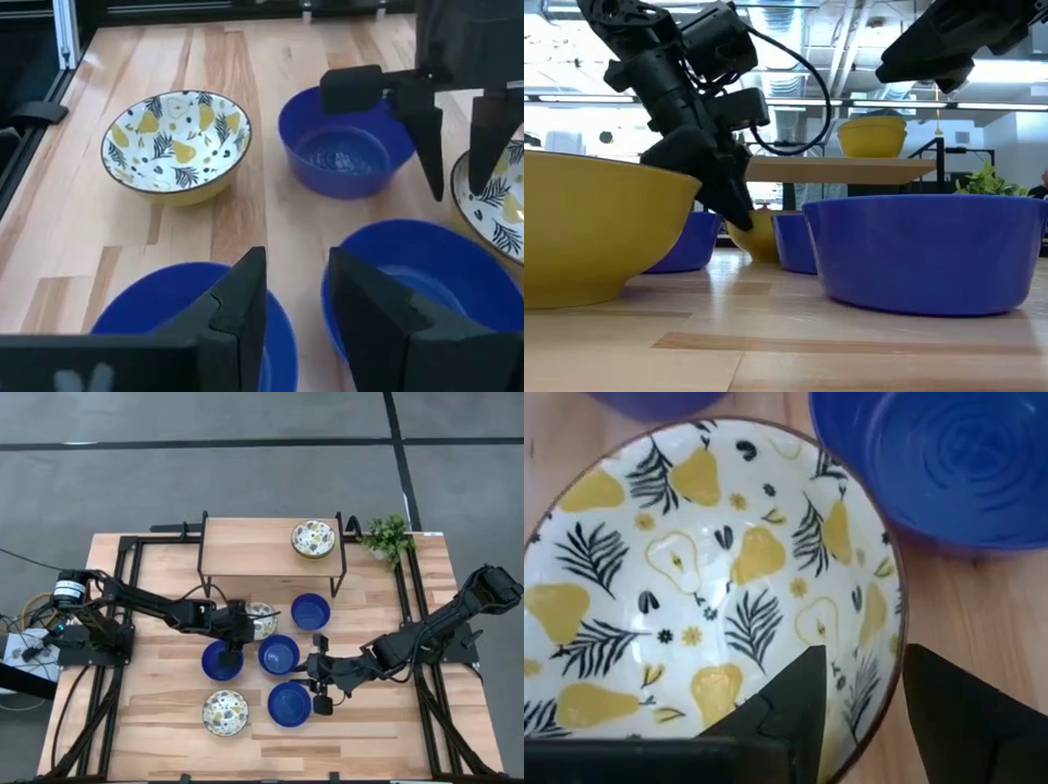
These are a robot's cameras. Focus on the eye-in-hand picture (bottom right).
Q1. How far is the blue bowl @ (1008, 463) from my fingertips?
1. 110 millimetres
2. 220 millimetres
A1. 1

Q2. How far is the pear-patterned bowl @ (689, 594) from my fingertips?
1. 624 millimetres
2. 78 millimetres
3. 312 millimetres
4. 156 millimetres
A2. 2

